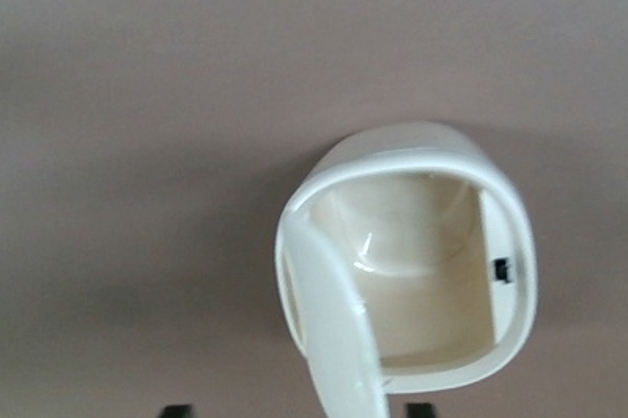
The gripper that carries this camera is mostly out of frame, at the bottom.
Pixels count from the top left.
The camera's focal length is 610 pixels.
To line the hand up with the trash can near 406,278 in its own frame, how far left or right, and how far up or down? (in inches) Go 2.1 inches right and 1.3 inches down.
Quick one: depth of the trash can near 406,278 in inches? Depth: 16.9 inches.
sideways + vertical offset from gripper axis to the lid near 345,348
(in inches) Shift 0.4 inches right and 1.1 inches down.
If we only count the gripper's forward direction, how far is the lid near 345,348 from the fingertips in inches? About 4.9 inches, forward only.
